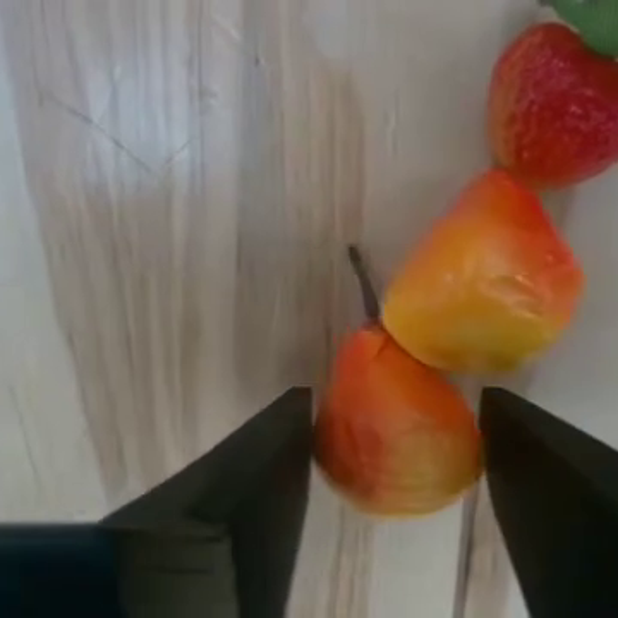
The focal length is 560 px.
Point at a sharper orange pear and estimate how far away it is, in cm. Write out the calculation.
Location: (481, 299)
Edges: (424, 361), (550, 220)
Size in the image = √((550 − 424)² + (361 − 220)²) = 189 px
Real size ≈ 3.0 cm
Depth = focal length × real size ÷ size in the image = 560 × 3.0 ÷ 189 = 8.9 cm
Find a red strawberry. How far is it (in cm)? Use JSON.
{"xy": [577, 88], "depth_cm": 8.0}
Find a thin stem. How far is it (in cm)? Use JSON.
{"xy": [368, 285], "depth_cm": 10.5}
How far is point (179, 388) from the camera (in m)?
0.111
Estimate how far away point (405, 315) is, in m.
0.090
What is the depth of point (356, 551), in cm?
12.1
